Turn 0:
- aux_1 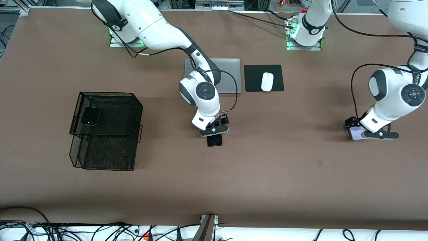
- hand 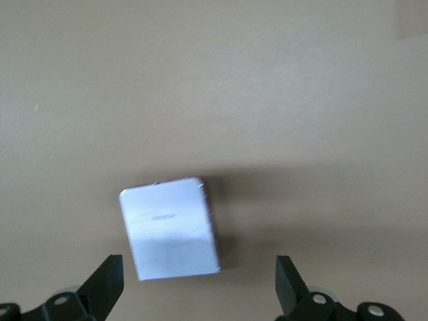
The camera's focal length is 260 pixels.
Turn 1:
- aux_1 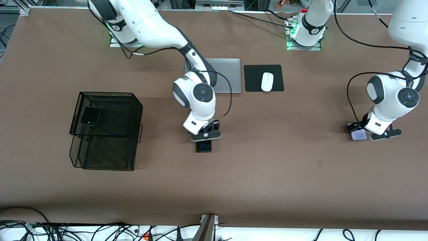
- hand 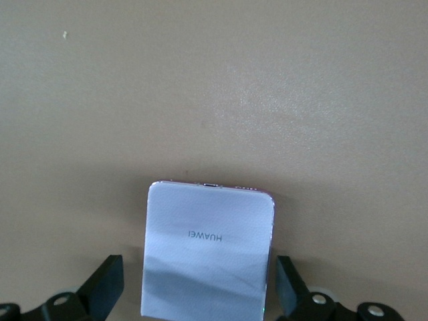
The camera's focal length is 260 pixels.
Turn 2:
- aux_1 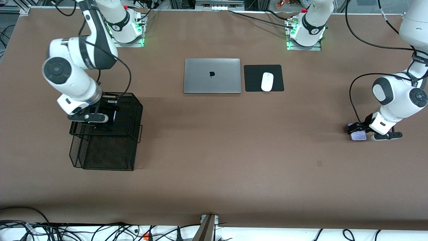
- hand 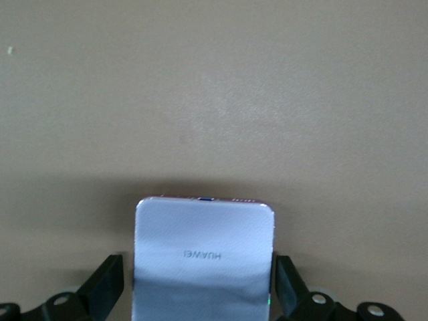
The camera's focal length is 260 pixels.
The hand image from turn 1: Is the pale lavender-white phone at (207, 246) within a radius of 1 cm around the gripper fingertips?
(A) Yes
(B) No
B

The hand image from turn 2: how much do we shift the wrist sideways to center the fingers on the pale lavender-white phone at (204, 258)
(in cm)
0.4 cm to the right.

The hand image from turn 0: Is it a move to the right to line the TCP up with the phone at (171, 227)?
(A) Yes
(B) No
B

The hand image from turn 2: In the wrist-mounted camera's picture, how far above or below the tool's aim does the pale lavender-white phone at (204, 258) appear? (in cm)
1.5 cm up.

